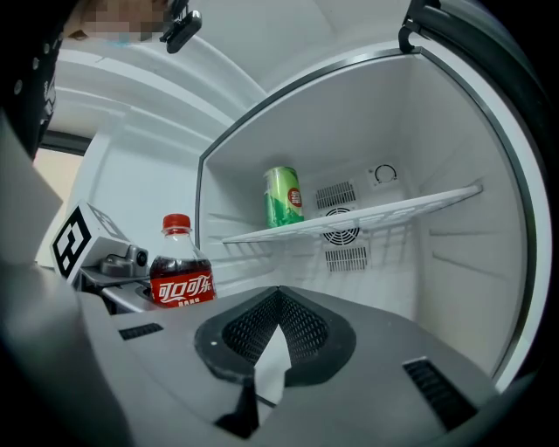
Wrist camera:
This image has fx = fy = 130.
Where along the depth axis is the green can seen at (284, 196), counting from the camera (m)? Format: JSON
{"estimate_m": 0.20}
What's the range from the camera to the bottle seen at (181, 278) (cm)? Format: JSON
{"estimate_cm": 9}
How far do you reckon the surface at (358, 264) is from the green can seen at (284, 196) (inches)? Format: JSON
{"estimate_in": 8}
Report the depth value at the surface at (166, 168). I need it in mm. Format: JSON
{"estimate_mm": 491}
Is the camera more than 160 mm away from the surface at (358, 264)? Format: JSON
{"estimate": true}
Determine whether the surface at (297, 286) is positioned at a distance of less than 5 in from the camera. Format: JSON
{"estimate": false}
